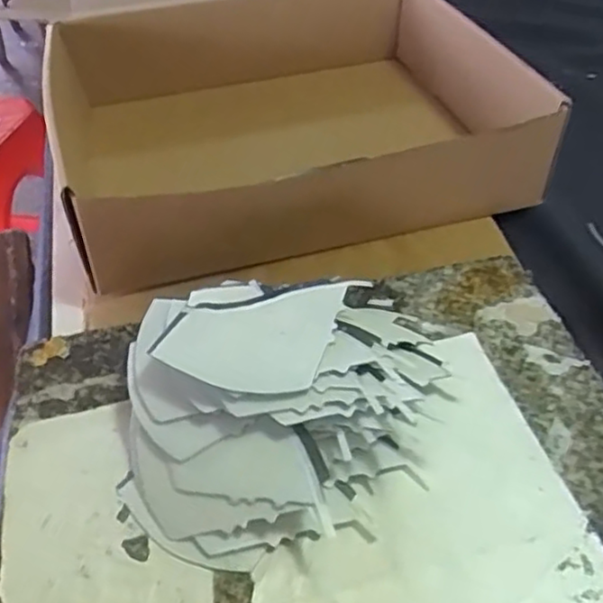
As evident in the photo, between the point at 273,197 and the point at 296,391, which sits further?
the point at 273,197

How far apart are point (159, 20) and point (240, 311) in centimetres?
38.6

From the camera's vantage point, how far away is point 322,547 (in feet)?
0.967

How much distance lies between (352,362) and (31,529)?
163mm

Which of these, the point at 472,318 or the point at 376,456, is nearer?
the point at 376,456

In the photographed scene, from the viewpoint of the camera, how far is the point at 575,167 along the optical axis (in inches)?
21.34

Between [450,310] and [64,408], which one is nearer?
[64,408]

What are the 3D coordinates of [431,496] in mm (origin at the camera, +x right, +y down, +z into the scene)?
(59, 88, 311)

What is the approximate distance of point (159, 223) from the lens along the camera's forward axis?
417 millimetres

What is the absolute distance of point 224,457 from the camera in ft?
0.964

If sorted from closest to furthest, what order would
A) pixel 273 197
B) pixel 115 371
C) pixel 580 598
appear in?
1. pixel 580 598
2. pixel 115 371
3. pixel 273 197

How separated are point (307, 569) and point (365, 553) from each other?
1.01 inches

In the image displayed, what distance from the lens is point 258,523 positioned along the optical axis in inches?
11.30

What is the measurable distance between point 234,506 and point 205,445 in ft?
0.095

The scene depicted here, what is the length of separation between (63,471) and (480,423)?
0.206 meters

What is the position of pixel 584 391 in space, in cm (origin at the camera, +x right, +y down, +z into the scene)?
(14.4, 4.6, 34.8)

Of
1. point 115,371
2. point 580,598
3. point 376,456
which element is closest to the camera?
point 580,598

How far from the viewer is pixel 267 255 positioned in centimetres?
43.4

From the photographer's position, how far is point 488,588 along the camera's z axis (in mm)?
283

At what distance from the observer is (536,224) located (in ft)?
1.583

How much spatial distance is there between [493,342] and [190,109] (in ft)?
1.265

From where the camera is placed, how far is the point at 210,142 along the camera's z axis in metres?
0.595

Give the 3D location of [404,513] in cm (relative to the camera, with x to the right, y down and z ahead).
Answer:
(4.6, 9.4, 30.5)
